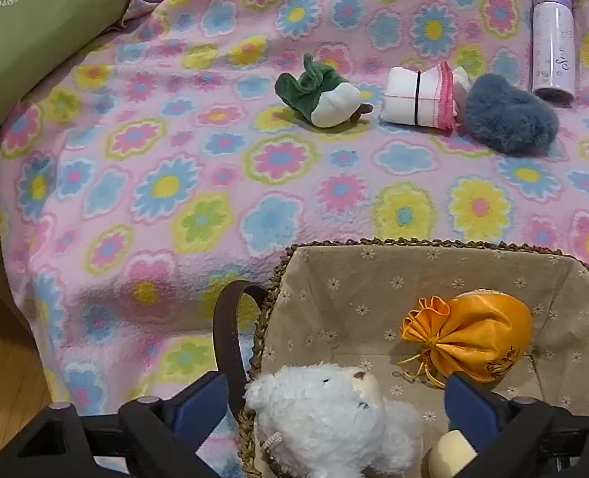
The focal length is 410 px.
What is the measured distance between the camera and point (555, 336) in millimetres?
264

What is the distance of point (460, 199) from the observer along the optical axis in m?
0.311

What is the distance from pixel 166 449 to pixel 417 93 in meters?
0.402

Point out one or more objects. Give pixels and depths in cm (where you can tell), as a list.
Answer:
- lilac bottle (553, 50): 43.6 cm
- green-and-white plush (327, 93): 38.5 cm
- orange satin pouch (469, 334): 24.7 cm
- white plush bear (330, 421)
- lined wicker basket (423, 266): 28.1 cm
- pink flowered blanket (226, 189): 34.2 cm

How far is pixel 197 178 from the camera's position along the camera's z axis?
35.8 cm

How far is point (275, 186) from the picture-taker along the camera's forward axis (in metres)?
0.342

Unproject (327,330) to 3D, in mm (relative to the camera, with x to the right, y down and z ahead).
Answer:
(25, 70, 307)

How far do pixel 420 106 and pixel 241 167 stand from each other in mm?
190

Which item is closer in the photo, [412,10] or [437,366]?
[437,366]

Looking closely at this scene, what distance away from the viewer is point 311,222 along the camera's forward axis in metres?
0.306

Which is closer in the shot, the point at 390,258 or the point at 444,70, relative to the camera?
the point at 390,258

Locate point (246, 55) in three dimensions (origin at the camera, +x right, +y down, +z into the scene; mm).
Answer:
(-71, -253, 522)

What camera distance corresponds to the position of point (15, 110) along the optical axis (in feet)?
1.213

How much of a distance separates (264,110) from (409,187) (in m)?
0.216

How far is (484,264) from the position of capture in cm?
27.4

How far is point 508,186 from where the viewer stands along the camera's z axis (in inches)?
12.47

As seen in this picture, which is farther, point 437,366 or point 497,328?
point 437,366

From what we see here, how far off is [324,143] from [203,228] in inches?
6.04
